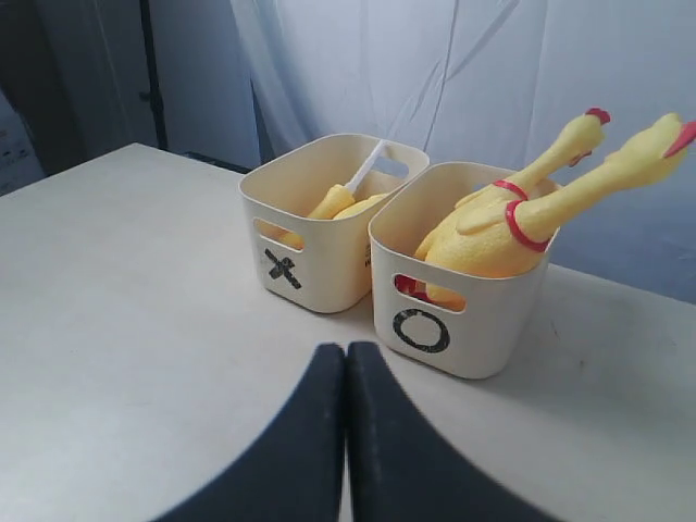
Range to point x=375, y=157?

30.5 inches

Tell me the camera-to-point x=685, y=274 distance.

31.1 inches

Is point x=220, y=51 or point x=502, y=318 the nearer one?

point x=502, y=318

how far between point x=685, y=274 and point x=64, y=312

33.8 inches

